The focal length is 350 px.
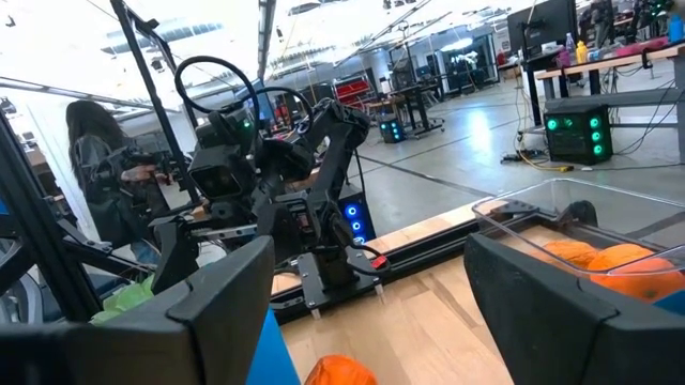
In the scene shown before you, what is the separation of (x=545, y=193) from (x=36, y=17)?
493.4cm

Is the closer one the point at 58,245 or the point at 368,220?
the point at 58,245

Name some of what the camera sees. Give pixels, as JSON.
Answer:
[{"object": "person", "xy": [102, 170]}]

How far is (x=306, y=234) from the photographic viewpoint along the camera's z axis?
352mm

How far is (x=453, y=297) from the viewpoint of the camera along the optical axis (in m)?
0.487

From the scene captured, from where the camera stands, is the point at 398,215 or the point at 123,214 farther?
the point at 398,215

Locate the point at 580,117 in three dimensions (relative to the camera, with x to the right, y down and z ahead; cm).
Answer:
(203.3, -61.6, 292.4)

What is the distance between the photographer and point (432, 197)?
10.676ft

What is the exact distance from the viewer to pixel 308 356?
458 millimetres

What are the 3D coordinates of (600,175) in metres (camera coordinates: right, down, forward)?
(2.028, -0.107, 2.688)

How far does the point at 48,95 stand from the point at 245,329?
4935 millimetres

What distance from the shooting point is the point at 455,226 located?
0.648m

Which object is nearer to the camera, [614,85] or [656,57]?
[656,57]

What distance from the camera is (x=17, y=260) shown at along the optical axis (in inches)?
17.92

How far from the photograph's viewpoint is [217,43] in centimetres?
442.8

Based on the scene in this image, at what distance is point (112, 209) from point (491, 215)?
1.747 metres

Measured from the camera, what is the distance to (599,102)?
2.880 meters

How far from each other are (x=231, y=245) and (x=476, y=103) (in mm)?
6343
